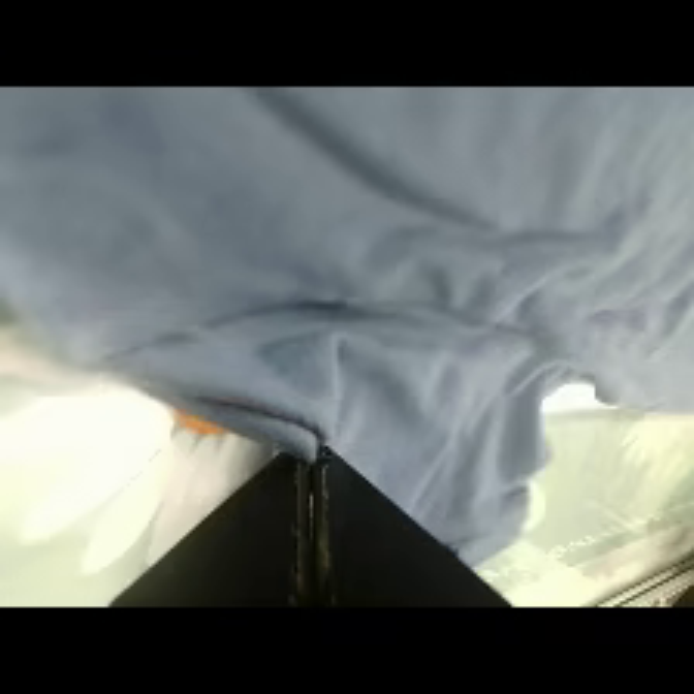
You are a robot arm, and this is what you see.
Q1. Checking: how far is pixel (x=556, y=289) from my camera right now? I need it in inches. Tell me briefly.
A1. The z-distance from the camera to pixel (x=556, y=289) is 10.1 in.

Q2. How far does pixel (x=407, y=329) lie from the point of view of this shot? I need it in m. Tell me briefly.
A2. Pixel (x=407, y=329) sits 0.219 m from the camera.

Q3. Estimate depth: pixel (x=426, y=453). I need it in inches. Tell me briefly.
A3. From where the picture was taken, pixel (x=426, y=453) is about 9.9 in away.

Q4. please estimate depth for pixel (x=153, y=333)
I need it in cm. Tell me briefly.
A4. Pixel (x=153, y=333) lies at roughly 16.8 cm from the camera.

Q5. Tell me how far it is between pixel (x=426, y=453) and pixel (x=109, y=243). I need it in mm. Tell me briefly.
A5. As the crow flies, pixel (x=426, y=453) to pixel (x=109, y=243) is 138 mm.

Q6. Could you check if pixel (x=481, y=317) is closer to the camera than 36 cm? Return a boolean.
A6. true

